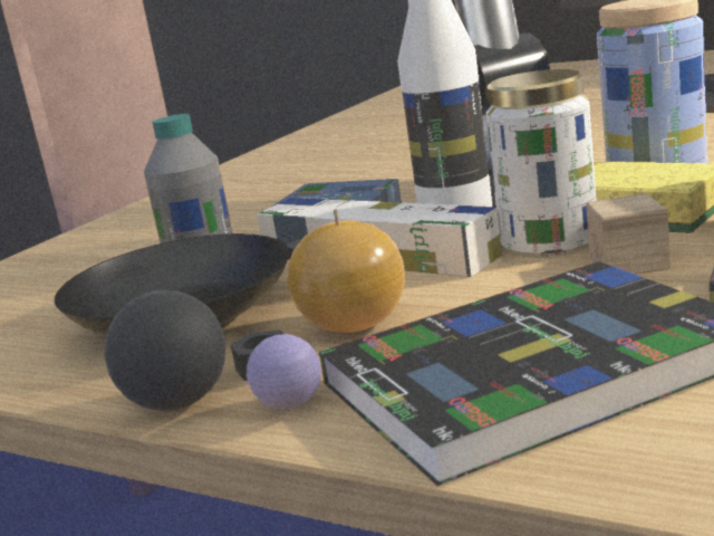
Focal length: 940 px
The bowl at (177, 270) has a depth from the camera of 72 cm.
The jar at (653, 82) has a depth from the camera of 73 cm.
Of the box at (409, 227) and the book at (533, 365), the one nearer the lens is the book.
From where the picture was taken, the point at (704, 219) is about 68 cm away.
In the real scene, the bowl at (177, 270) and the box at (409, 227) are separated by 19 cm, point to point.
